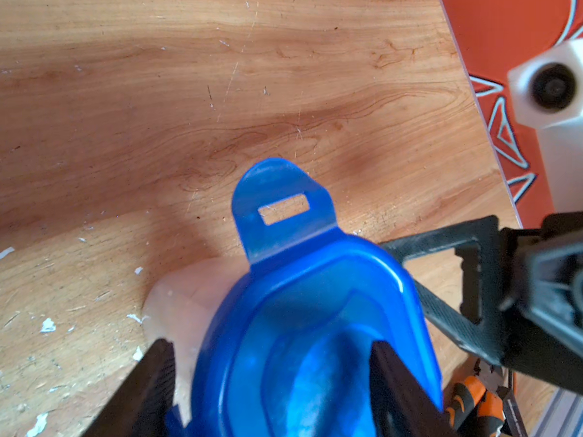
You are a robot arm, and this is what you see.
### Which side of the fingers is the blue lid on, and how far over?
1.4 cm right.

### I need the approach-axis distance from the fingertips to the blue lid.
Approx. 0.6 cm.

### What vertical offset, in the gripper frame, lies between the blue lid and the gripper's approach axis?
1.6 cm up.

